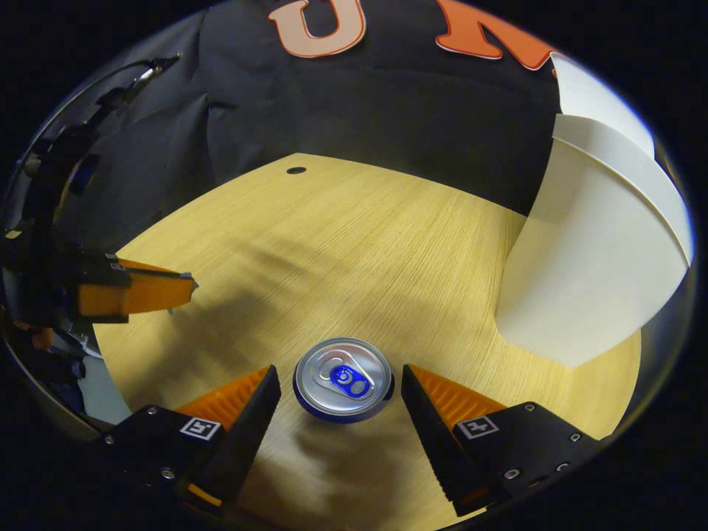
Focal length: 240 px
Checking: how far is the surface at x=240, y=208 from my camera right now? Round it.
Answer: The depth is 0.48 m.
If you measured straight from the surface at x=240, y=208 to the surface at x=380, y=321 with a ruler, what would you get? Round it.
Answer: That's roughly 0.42 m.
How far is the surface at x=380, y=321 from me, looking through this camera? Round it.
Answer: The depth is 0.30 m.
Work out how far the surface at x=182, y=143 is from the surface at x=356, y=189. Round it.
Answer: I get 0.68 m.
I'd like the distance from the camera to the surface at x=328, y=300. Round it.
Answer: Around 0.32 m.
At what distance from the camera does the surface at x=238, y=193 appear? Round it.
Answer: Maybe 0.53 m.
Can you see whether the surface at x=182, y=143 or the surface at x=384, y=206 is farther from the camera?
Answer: The more distant is the surface at x=182, y=143.
